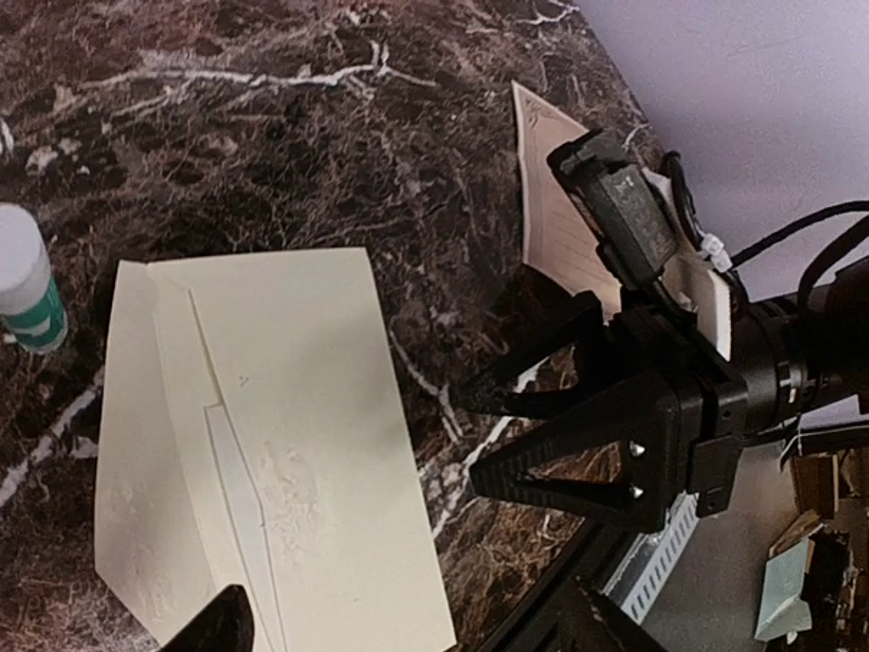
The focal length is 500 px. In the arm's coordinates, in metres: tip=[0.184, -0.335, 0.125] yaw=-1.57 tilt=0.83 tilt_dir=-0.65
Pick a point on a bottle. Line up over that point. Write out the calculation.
Bottle: at (3, 262)
Spot straight below the gripper: (245, 528)
Gap right in the image ~ -0.090 m
Gap up in the image ~ 0.074 m
Image right, in the arm's axes = (cos(yaw), sin(yaw)) = (cos(-1.57), sin(-1.57)) = (0.001, -1.000)
Image up, in the arm's axes = (-sin(yaw), cos(yaw)) = (1.000, 0.001)
Move = gap right * image right + gap up * image up = -0.090 * (0.001, -1.000) + 0.074 * (1.000, 0.001) = (0.074, 0.090) m
New position = tip + move = (0.184, -0.335) + (0.074, 0.090) = (0.258, -0.245) m
Distance to move = sqrt(0.074**2 + 0.090**2) = 0.117 m
Lined up already (within 0.02 m)? 0.117 >= 0.02, so no
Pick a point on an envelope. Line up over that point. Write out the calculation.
Envelope: at (256, 459)
Spot straight below the gripper: (245, 528)
Gap right in the image ~ 0.005 m
Gap up in the image ~ 0.030 m
Image right, in the arm's axes = (cos(yaw), sin(yaw)) = (cos(-1.57), sin(-1.57)) = (0.001, -1.000)
Image up, in the arm's axes = (-sin(yaw), cos(yaw)) = (1.000, 0.001)
Move = gap right * image right + gap up * image up = 0.005 * (0.001, -1.000) + 0.030 * (1.000, 0.001) = (0.030, -0.005) m
New position = tip + move = (0.184, -0.335) + (0.030, -0.005) = (0.214, -0.340) m
Distance to move = sqrt(0.030**2 + (-0.005)**2) = 0.030 m
Lined up already (within 0.02 m)? 0.030 >= 0.02, so no
